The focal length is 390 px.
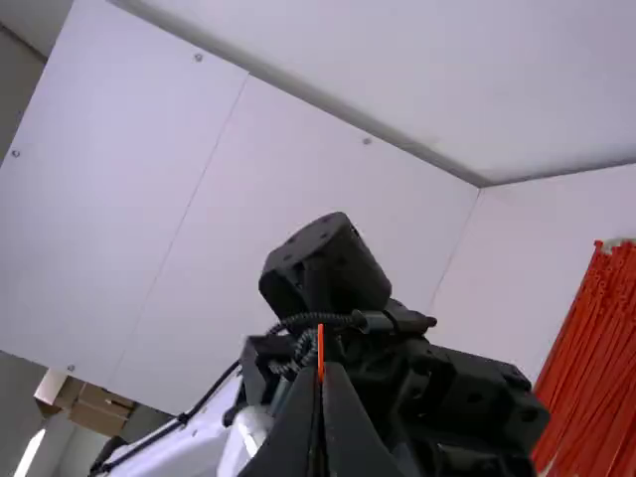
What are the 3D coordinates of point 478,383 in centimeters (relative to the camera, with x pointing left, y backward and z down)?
(-6.9, -16.8, 6.1)

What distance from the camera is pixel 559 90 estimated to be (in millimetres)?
508

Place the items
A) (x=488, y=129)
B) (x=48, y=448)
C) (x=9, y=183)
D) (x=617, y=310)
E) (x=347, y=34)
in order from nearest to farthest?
(x=617, y=310) < (x=347, y=34) < (x=488, y=129) < (x=9, y=183) < (x=48, y=448)

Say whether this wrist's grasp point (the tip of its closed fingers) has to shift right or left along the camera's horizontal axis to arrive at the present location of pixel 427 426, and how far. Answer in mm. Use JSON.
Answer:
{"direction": "right", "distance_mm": 46}

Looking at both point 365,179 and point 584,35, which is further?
point 365,179

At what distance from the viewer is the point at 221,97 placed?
85.0cm

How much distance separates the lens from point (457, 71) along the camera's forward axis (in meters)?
0.57

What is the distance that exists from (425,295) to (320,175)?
376mm

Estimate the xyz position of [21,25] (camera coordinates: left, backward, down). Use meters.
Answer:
(0.830, -1.079, -0.607)

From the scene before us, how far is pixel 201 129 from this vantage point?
2.777ft

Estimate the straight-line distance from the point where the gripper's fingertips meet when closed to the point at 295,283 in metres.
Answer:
0.14

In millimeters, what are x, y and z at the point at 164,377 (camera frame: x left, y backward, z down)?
(343, -858, 297)

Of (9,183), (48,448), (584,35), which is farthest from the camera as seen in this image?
(48,448)

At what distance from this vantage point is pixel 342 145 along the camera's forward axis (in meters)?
0.89

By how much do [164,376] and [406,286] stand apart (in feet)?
1.92

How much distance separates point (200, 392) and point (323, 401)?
893mm

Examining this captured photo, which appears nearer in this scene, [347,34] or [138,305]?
[347,34]

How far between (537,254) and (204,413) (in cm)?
58.6

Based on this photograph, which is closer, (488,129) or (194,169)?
(488,129)

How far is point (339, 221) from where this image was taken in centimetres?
24.1

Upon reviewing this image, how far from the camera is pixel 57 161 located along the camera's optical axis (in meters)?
0.82

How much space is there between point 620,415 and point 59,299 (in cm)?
97.2

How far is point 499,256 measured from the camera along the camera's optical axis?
2.462 feet

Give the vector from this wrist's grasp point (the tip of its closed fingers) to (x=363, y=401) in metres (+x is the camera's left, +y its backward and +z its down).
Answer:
(-0.020, -0.090, 0.041)

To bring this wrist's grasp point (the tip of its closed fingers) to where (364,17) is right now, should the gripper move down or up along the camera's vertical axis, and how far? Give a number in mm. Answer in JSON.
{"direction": "up", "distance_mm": 356}

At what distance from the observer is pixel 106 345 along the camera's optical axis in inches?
33.06

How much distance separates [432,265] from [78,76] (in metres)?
0.89
